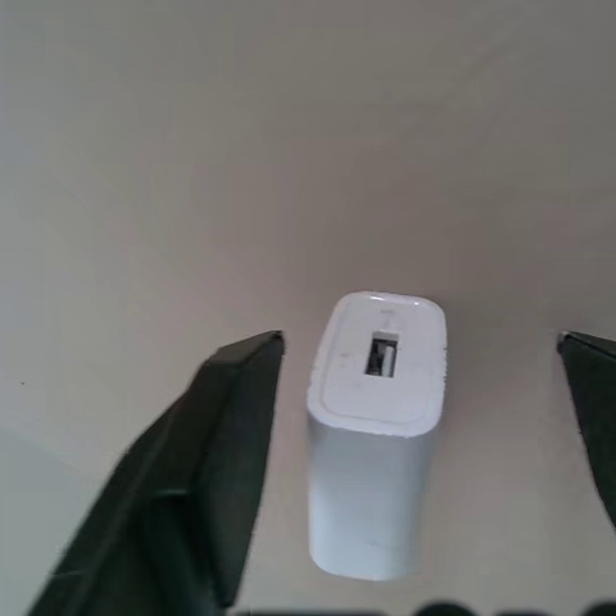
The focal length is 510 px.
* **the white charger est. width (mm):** 21
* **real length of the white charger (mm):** 59
